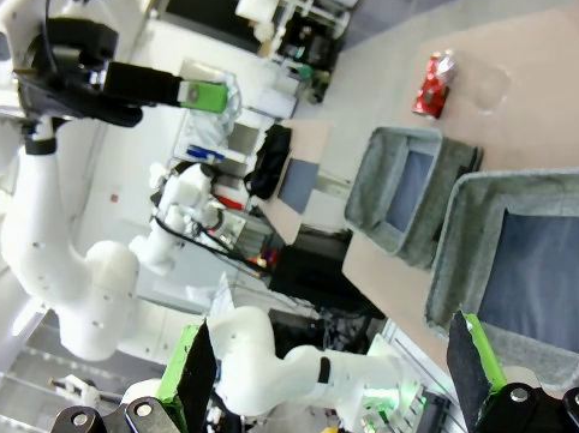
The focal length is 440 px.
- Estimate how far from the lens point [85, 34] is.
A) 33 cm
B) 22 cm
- A
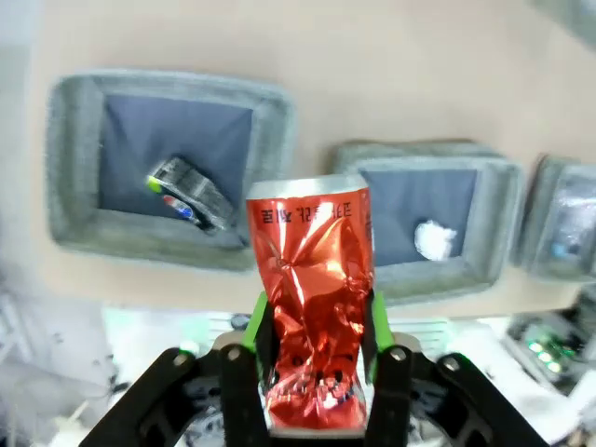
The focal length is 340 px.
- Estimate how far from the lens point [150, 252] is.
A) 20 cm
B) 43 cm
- B
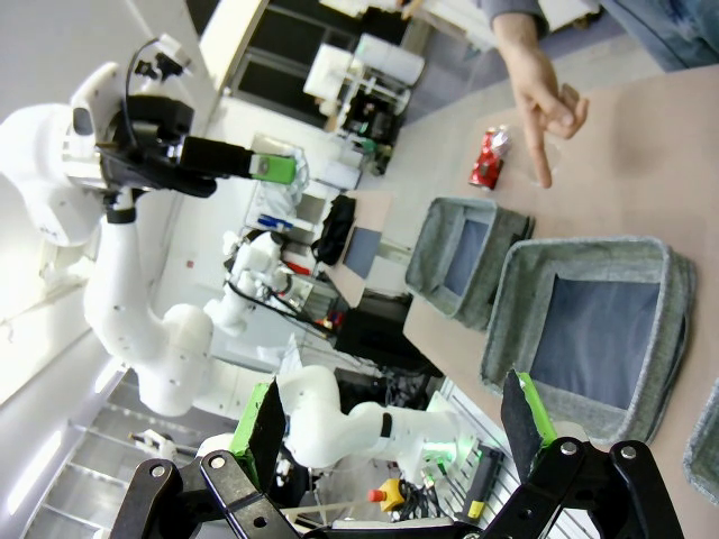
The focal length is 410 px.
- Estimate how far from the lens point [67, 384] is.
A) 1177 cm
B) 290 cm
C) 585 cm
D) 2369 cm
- B
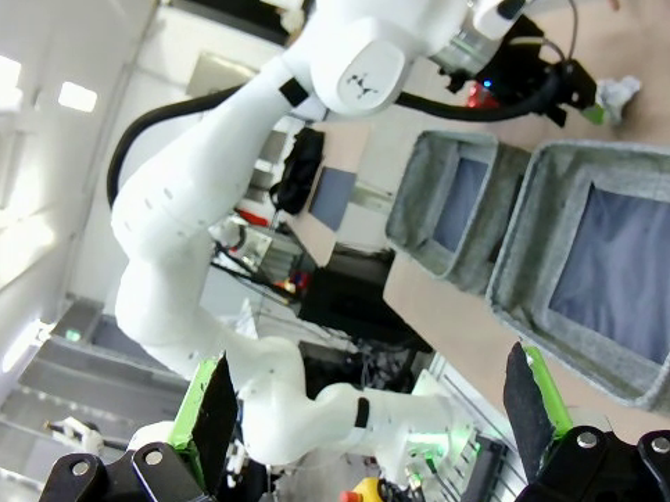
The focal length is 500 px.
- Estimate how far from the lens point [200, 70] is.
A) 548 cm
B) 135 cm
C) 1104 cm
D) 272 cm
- A
